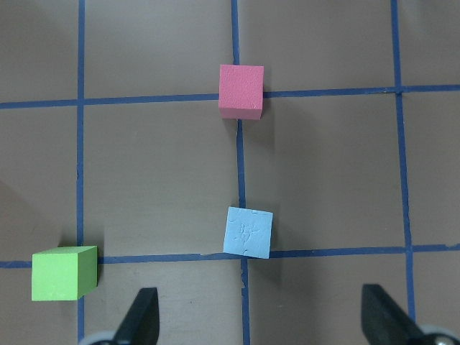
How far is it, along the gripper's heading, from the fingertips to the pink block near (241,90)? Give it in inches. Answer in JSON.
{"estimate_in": 11.9}
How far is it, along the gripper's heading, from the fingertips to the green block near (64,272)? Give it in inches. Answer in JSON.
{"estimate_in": 10.1}
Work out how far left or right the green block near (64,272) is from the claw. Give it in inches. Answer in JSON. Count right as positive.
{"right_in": -9.0}
